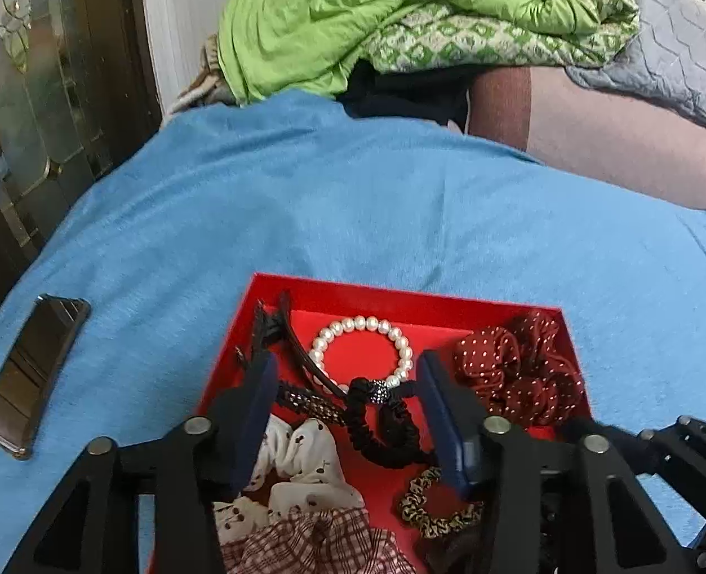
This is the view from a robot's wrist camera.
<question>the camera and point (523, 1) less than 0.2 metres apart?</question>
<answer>No</answer>
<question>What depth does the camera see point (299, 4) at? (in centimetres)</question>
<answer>That's 46 centimetres.</answer>
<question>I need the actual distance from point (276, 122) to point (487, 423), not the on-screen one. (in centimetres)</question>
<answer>Somewhere around 52 centimetres.</answer>
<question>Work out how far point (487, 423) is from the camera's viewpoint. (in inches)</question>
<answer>About 3 inches from the camera.</answer>
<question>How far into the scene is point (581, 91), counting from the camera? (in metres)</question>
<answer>I'd estimate 0.45 metres.</answer>
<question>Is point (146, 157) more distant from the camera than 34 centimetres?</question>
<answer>Yes</answer>
